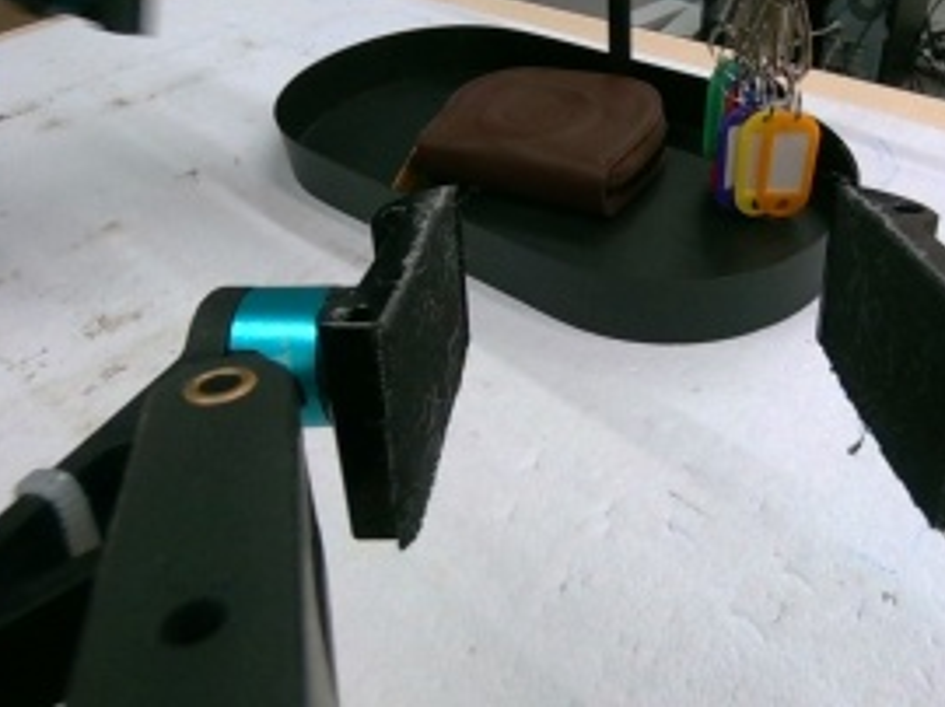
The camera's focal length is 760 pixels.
Q1. Not the length, the width: how wide is the brown pouch, in millimeters? No need to be exact. Return JSON.
A1. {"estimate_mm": 109}

Q2. Range to the tray, in millimeters? No need to be exact. Return JSON.
A2. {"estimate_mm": 316}

